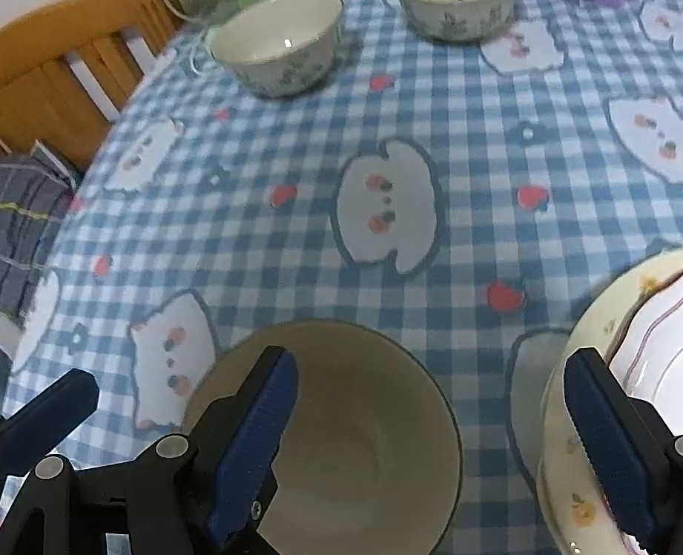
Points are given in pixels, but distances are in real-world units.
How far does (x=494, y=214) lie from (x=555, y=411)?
14.8cm

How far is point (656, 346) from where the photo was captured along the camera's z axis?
180 millimetres

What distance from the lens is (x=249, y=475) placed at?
0.088 meters

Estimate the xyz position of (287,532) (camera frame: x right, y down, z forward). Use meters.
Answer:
(-0.029, 0.113, 0.181)

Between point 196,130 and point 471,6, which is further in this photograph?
point 196,130

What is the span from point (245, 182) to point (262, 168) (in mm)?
18

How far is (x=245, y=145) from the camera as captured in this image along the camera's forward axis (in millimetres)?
391

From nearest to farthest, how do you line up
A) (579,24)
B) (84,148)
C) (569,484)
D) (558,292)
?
1. (569,484)
2. (558,292)
3. (579,24)
4. (84,148)

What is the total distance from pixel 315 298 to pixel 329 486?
13.2 centimetres

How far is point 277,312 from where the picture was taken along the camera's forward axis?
0.300 m

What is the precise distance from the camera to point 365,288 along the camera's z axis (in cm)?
29.0

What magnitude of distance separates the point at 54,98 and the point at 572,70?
0.925m

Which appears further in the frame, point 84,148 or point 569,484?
point 84,148

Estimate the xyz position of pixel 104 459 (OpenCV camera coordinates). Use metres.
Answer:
(-0.178, 0.133, 0.284)

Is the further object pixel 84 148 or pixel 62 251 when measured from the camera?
pixel 84 148

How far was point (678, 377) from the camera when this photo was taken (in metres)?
0.182

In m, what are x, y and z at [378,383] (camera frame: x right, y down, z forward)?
(0.014, 0.043, 0.183)

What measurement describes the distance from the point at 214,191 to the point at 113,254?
109 mm

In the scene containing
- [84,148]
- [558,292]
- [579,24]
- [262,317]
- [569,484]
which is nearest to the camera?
[569,484]

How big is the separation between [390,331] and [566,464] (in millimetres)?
131

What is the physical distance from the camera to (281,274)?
313 mm

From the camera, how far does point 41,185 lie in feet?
2.710

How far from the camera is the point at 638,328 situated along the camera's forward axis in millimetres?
181
